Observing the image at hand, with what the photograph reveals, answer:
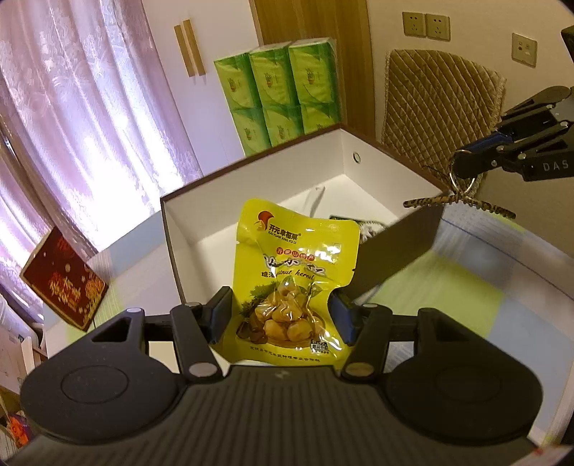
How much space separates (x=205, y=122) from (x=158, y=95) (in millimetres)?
362

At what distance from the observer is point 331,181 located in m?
0.532

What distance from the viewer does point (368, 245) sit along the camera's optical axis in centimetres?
27.0

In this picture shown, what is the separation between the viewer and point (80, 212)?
108.5 cm

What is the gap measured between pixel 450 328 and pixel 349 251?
9.3 centimetres

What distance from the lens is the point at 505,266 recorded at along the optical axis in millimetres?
313

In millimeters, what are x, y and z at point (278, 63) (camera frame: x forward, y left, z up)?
(470, 8, 334)

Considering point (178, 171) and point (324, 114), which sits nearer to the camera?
point (324, 114)

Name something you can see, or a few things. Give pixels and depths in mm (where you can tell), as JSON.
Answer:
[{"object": "leopard-print hair clip", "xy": [465, 200]}, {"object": "open white box", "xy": [344, 151], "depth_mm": 491}, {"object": "yellow snack pouch", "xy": [292, 283], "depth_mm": 153}]

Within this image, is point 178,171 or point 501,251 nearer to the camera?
point 501,251

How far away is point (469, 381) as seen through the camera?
0.151ft

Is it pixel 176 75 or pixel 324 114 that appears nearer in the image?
pixel 324 114

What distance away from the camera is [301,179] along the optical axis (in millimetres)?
501

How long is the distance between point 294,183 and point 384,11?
779mm

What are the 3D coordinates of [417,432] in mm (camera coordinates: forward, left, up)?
(36, -27, -40)

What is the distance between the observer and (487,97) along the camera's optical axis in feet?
1.800

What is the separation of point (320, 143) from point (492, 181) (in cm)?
74.8

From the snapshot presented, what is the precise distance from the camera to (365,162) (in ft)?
1.480
